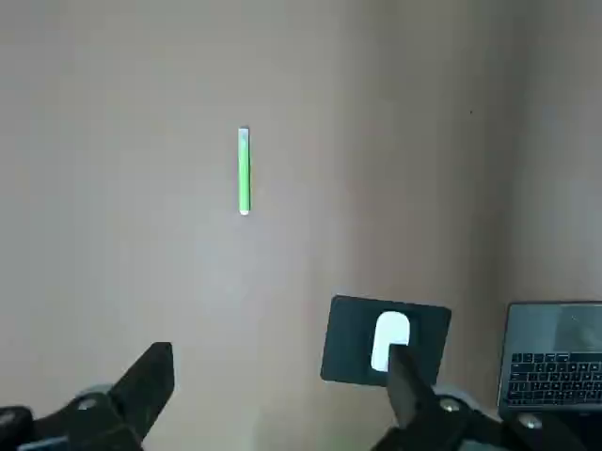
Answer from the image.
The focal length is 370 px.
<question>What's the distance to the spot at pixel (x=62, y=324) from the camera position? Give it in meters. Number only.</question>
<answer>0.62</answer>
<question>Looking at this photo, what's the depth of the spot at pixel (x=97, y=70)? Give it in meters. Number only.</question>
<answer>0.54</answer>
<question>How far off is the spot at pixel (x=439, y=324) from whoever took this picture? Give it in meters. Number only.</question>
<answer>0.62</answer>
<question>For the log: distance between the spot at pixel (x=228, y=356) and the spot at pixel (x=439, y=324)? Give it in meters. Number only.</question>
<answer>0.37</answer>
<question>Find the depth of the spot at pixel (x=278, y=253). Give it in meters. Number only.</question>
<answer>0.60</answer>
